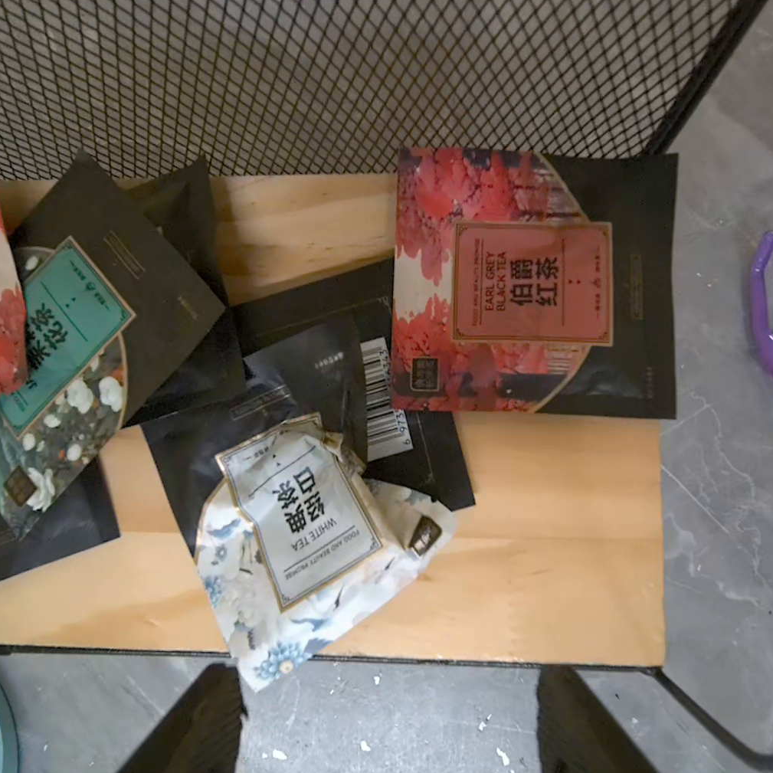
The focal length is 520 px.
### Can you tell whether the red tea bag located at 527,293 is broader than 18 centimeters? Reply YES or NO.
NO.

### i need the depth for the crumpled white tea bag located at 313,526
~15.5 centimeters.

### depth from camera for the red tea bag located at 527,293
~16.8 centimeters.

